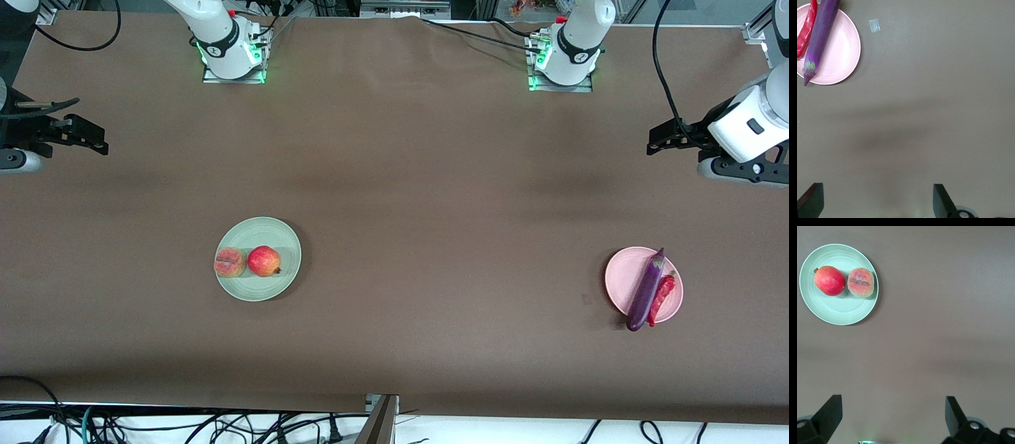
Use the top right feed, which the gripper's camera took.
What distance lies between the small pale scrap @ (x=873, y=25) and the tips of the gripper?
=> 447mm
